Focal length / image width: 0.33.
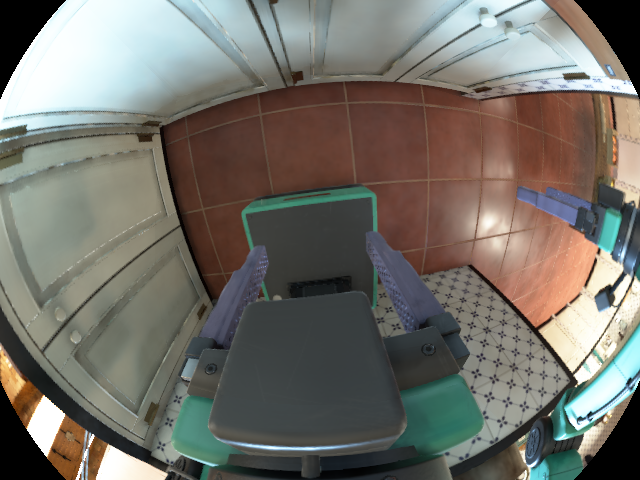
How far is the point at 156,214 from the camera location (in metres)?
0.621

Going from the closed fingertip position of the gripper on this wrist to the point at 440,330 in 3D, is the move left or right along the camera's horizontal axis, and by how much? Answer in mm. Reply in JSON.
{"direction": "right", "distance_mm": 48}

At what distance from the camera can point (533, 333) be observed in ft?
1.519

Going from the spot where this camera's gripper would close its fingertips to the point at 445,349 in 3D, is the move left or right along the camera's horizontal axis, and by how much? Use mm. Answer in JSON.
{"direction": "right", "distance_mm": 41}

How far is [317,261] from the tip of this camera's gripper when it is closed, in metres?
0.487

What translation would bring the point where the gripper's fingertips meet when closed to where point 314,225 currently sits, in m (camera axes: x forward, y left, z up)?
(0.436, 0.013, 0.048)

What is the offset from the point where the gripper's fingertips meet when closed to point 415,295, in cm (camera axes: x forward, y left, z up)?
(-8.1, -4.7, -1.9)

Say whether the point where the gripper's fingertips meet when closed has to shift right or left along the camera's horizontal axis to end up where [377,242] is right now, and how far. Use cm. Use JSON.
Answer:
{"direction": "right", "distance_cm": 4.4}

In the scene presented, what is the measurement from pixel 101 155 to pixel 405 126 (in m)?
1.057

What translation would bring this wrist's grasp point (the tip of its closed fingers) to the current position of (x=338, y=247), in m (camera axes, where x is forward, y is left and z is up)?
(0.467, -0.059, -0.016)

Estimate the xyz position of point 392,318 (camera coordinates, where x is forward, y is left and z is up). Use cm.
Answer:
(76.5, -28.8, -31.2)

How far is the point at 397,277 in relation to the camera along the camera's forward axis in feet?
0.342

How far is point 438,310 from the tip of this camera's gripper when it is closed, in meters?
0.109

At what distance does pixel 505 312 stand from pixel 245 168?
1242mm

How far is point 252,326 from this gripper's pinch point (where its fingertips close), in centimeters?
12.8

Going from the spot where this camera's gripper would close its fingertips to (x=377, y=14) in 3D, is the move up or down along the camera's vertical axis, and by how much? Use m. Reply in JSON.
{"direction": "up", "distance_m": 0.389}

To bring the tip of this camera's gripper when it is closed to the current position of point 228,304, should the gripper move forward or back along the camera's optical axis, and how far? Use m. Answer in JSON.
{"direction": "back", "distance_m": 0.070}

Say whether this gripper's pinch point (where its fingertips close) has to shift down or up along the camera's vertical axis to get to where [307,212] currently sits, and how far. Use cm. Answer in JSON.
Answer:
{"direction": "up", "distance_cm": 8.4}

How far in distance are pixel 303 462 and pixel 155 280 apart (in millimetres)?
805

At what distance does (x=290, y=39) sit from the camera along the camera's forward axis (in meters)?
0.278
